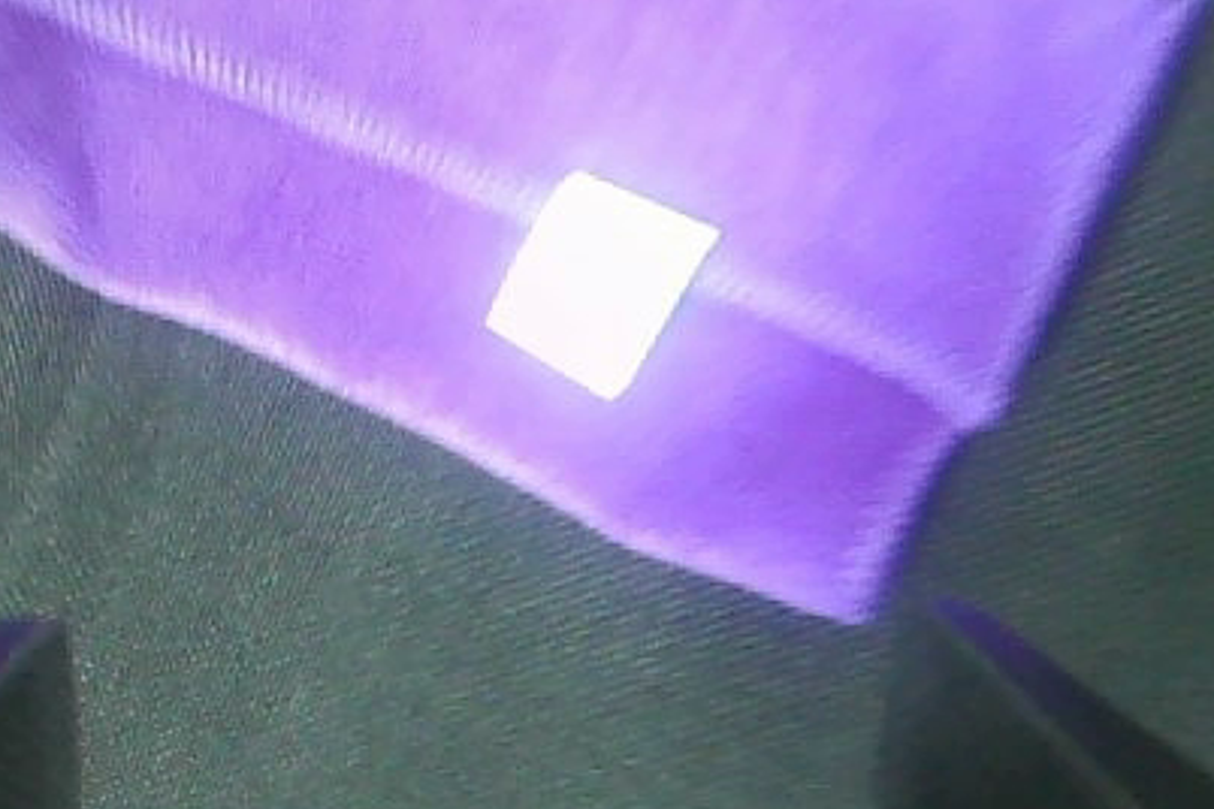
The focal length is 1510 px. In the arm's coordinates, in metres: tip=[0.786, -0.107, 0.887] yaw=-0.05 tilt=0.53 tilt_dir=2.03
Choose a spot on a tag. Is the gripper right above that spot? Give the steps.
Tag: at (605, 264)
Going straight down, the gripper lands at: (681, 589)
Gap right in the picture: about -0.010 m
Gap up in the picture: about 0.055 m
Picture right, in the arm's axes = (cos(yaw), sin(yaw)) = (cos(-0.05), sin(-0.05)) = (0.999, -0.050)
Picture up, in the arm's axes = (-sin(yaw), cos(yaw)) = (0.050, 0.999)
Move = gap right * picture right + gap up * picture up = -0.010 * (0.999, -0.050) + 0.055 * (0.050, 0.999) = (-0.007, 0.055) m
Goal = tip + move = (0.786, -0.107) + (-0.007, 0.055) = (0.779, -0.052) m
Distance to move = sqrt((-0.007)^2 + 0.055^2) = 0.055 m
Lined up (within 0.02 m)? 0.055 >= 0.02, so no
